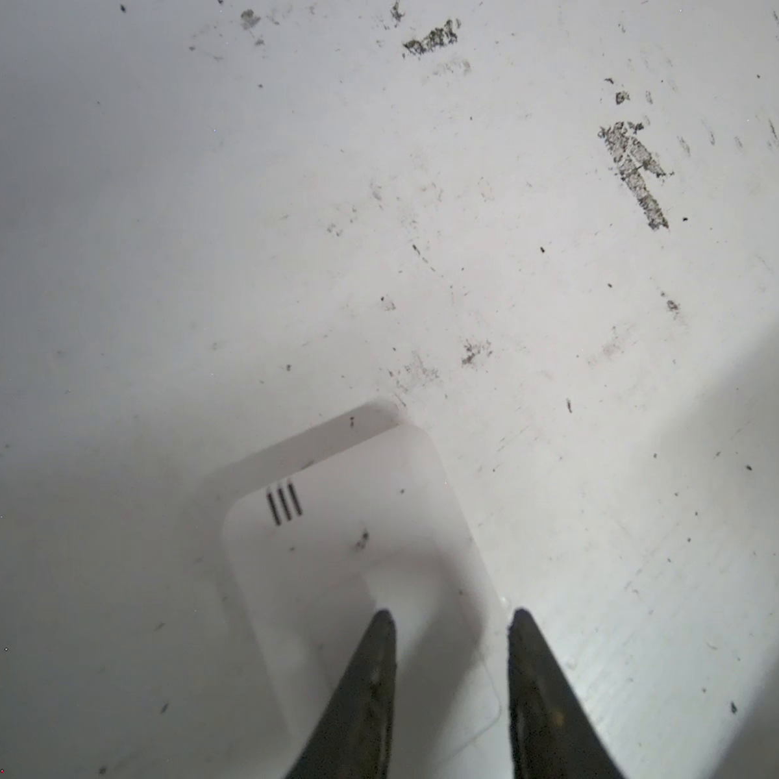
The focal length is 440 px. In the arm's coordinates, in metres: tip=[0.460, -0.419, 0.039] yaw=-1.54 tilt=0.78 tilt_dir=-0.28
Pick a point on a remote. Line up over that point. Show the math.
Remote: at (344, 540)
Going straight down, the gripper lands at: (435, 623)
Error right in the picture ≈ -0.021 m
Error up in the picture ≈ 0.018 m
Picture right, in the arm's axes = (cos(yaw), sin(yaw)) = (cos(-1.54), sin(-1.54)) = (0.031, -1.000)
Picture up, in the arm's axes = (-sin(yaw), cos(yaw)) = (1.000, 0.031)
Move = error right · picture right + error up · picture up = -0.021 · (0.031, -1.000) + 0.018 · (1.000, 0.031) = (0.017, 0.022) m
Target = tip + move = (0.460, -0.419) + (0.017, 0.022) = (0.477, -0.397) m
Distance to move = √(0.017² + 0.022²) = 0.028 m
Lined up before moving (within 0.02 m)? 0.028 ≥ 0.02, so no
